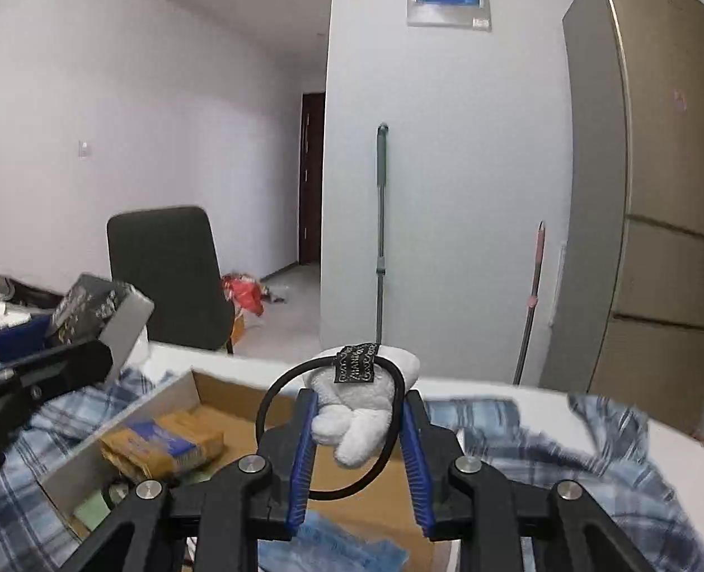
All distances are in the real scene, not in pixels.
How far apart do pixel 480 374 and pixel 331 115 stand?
1201mm

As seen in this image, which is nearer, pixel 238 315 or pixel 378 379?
pixel 378 379

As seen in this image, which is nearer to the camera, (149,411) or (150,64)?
(149,411)

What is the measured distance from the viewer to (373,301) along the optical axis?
1364 mm

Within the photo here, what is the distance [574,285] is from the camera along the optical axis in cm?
98.9

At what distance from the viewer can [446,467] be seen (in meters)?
0.077

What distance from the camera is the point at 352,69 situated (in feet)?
3.823

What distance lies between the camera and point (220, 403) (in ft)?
0.928

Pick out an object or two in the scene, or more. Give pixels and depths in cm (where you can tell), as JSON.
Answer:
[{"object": "blue pouch", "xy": [339, 564], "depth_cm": 12.0}, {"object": "black hair band", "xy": [398, 412]}]

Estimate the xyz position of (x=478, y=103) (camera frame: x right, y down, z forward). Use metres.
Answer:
(0.462, -0.680, 1.082)

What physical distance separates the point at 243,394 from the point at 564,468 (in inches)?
10.25

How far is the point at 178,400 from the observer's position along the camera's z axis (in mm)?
266

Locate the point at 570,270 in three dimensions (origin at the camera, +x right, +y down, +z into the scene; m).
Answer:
(0.773, -0.069, 1.044)

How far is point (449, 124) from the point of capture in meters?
1.132

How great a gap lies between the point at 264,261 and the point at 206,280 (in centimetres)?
248.8

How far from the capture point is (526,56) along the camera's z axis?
3.182ft

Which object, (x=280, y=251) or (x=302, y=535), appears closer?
(x=302, y=535)

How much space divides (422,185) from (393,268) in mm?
335
